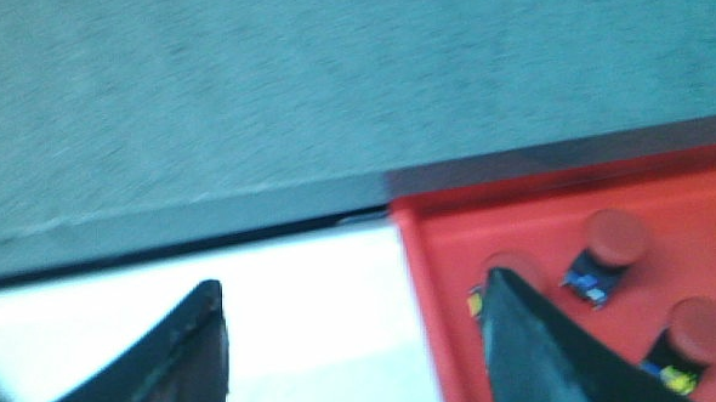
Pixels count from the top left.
Give the two-axis move, ignoring depth, that centers the gripper on the red button at <703, 330>. Use metres.
=> 0.18 to the right, then 0.12 down
How far ahead of the fingertips is the red tray at <685, 193>, measured along the gripper's pointing direction? Use metres. Digits only.
=> 0.32
Is the red tray at <685, 193> leftward or rightward of the gripper?
=> right
Is the gripper going to be short of the red button at <703, 330> even after moving 0.3 m in the direction it points? (yes/no)
=> no
